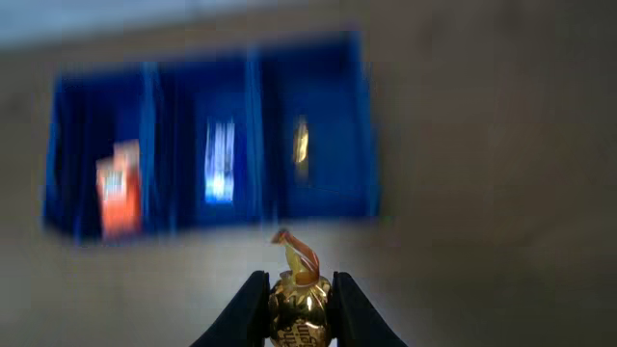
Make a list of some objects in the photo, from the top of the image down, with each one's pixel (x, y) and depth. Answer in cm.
small gold object: [301, 135], 34.4 cm
orange packet: [119, 178], 30.4 cm

